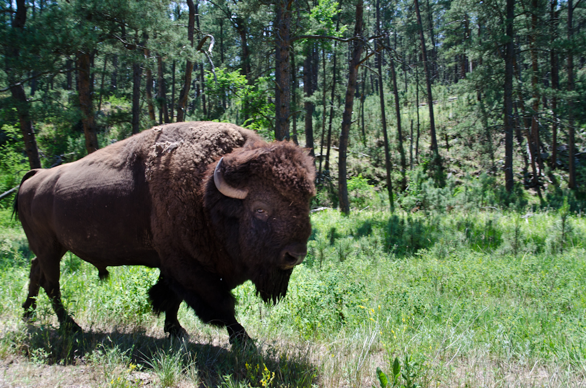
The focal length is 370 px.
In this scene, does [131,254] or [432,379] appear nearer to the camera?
[432,379]

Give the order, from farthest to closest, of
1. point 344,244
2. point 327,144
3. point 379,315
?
point 327,144 → point 344,244 → point 379,315

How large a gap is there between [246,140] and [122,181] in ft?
4.82

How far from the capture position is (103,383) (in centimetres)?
318

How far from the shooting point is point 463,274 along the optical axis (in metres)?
7.38

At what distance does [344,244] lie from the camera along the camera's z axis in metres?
10.7

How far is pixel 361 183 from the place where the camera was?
2838 centimetres

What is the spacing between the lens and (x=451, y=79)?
5953 cm

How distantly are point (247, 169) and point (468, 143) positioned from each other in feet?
115

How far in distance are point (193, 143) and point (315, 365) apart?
8.50ft

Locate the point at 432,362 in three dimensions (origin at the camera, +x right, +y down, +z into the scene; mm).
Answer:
(1317, 1593, 3475)

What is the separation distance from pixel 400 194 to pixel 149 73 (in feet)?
63.0

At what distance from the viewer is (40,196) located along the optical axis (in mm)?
4762

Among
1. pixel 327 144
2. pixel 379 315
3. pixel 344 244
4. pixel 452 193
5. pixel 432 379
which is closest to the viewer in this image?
pixel 432 379

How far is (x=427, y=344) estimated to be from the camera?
3910 millimetres

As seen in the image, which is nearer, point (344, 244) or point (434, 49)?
point (344, 244)

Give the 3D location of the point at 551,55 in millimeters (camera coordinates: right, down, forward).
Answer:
(16411, -8795, 23297)

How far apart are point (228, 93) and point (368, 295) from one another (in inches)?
526

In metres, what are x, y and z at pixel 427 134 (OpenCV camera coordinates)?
(13.45, -5.94, 36.84)

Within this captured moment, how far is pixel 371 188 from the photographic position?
94.2ft

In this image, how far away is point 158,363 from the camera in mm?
3496

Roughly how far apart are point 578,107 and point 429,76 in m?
13.6

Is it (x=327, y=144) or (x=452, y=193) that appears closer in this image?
(x=452, y=193)
